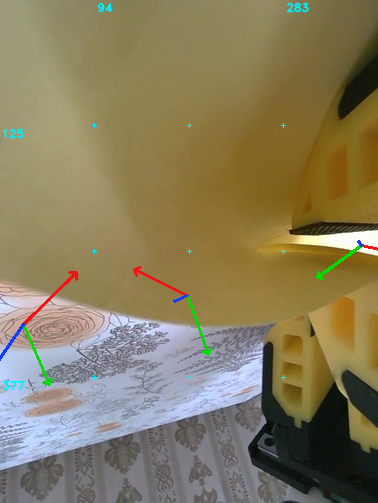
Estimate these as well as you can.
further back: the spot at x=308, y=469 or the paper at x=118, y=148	The spot at x=308, y=469
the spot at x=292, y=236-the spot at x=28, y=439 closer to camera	The spot at x=292, y=236
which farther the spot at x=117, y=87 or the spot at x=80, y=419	The spot at x=80, y=419
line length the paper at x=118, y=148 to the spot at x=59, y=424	31.1 cm
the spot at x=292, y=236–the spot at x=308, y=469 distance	11.8 cm
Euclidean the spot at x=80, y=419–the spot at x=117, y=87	32.0 cm
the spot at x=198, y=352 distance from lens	20.3 cm
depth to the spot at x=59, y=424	28.5 cm
